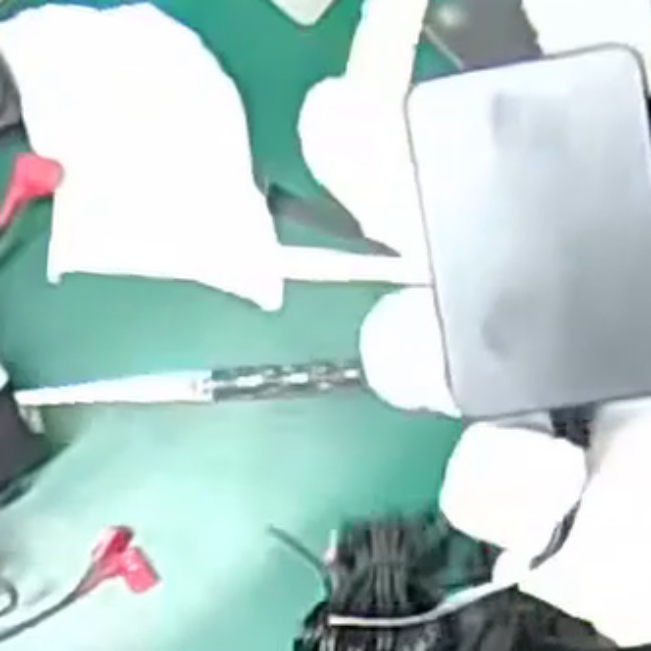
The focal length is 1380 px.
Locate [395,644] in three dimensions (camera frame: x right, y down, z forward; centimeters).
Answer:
(1.5, 7.1, 30.3)

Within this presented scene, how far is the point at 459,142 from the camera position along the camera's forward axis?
0.228 metres

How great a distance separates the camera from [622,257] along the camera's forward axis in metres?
0.225

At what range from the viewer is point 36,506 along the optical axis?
1.768 feet

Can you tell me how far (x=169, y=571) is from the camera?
20.98 inches

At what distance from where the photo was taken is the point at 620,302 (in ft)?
0.743

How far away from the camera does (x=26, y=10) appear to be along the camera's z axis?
0.546 metres

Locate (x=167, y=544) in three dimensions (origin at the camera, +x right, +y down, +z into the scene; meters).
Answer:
(-0.061, 0.085, 0.534)

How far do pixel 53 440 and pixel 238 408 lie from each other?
73mm

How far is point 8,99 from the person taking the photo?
52.6 centimetres

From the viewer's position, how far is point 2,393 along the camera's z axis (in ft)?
1.638

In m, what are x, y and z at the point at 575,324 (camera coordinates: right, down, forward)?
(0.042, 0.000, 0.229)

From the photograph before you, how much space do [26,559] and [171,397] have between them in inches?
3.38

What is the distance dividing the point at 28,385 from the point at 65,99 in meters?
0.110

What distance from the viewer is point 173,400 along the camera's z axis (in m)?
0.534

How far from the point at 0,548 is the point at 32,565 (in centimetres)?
1.4

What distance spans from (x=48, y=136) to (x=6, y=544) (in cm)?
15.7
